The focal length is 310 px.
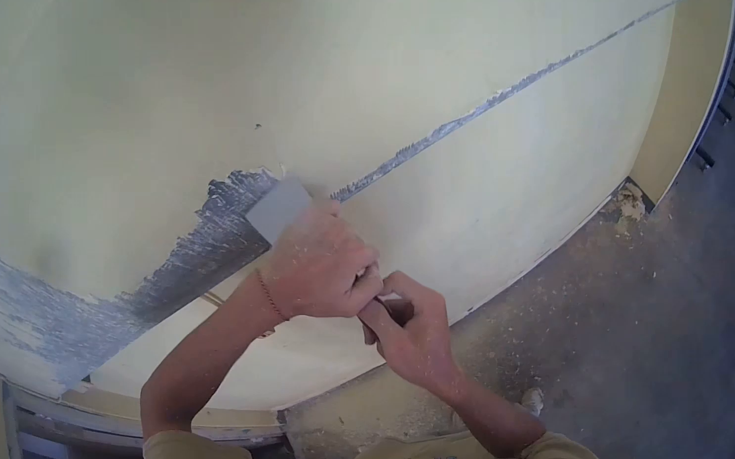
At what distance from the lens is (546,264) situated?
1310 mm

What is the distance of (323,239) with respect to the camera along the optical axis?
0.247 m

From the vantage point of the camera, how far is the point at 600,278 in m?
1.136

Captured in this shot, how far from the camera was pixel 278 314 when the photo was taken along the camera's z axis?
0.246 m

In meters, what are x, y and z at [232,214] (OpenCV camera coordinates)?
(-0.133, -0.014, 0.279)

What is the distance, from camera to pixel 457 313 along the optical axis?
47.99 inches

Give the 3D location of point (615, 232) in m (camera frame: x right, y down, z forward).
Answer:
(1.295, 0.041, 1.197)

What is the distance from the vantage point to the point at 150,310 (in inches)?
13.02

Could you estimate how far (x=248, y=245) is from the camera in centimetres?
32.0

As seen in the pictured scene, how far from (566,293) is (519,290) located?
0.246 meters

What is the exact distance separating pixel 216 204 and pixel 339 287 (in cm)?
13.9

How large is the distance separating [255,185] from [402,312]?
7.25 inches

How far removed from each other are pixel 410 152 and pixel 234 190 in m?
0.186

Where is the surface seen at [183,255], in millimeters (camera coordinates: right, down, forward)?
(-199, 31, 287)

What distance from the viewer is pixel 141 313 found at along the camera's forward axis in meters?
0.325

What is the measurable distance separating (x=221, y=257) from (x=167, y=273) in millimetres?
74

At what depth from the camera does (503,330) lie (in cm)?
128.5
